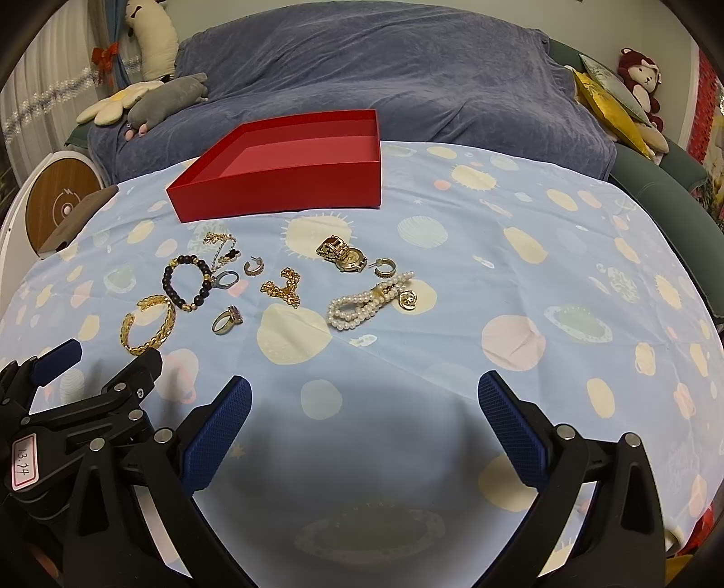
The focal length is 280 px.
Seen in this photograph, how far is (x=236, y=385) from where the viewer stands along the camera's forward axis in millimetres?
100

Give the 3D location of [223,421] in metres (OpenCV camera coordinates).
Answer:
(-0.050, 0.046, 0.084)

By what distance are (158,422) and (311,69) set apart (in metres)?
1.28

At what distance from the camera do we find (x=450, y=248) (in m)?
0.23

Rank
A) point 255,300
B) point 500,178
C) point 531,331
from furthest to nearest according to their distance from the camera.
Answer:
1. point 500,178
2. point 255,300
3. point 531,331

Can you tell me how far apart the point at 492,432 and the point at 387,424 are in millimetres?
61

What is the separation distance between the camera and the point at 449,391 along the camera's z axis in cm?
15.1

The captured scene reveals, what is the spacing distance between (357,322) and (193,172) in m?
0.30

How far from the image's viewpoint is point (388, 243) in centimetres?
23.8

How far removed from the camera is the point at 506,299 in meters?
0.19

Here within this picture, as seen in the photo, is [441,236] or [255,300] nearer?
[255,300]

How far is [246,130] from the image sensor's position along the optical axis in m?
0.40

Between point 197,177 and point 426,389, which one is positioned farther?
point 197,177

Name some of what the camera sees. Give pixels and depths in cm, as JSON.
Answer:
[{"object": "watch", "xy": [348, 257], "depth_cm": 22.1}, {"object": "box", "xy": [280, 190], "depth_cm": 25.3}]

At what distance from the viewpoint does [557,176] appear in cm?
35.3

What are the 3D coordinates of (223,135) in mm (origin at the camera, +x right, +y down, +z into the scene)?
(-468, -537, 747)

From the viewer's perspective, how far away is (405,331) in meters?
0.18
